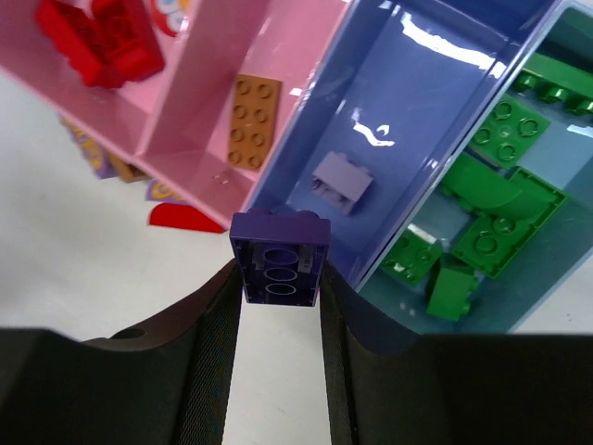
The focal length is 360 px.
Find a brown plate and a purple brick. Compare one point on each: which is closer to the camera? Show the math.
Brown plate: at (248, 120), depth ≈ 25.2 cm
Purple brick: at (278, 248), depth ≈ 11.9 cm
Comparison: 11.9 < 25.2
Closer: purple brick
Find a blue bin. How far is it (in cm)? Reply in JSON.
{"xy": [417, 83], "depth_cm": 22.3}
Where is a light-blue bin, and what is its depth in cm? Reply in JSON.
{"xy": [533, 278], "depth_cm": 18.5}
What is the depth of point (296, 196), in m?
0.266
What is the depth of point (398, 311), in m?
0.220
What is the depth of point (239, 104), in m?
0.248
